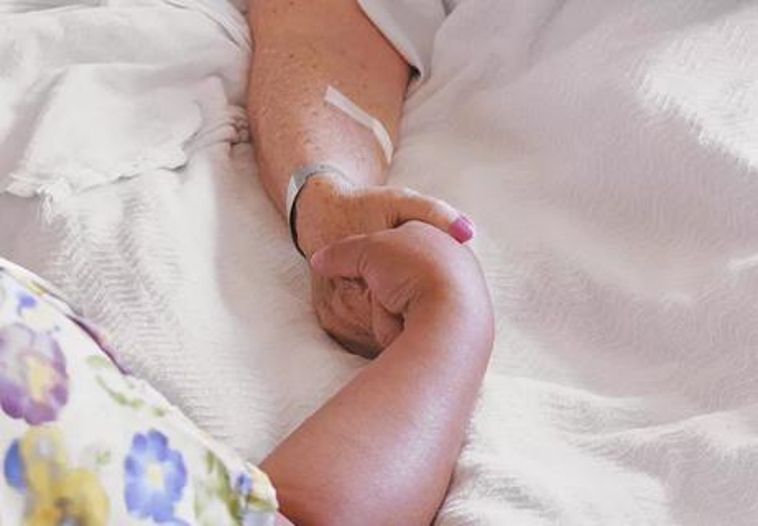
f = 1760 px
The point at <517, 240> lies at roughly 114.4 centimeters from the camera.
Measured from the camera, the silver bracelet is 116.6 centimeters away.
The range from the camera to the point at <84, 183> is 112.5 centimeters.
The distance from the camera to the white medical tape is 123.7 centimeters.
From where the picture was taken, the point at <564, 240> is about 113.2 centimeters away.
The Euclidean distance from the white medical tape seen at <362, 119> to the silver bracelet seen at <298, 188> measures 9.7 centimeters.
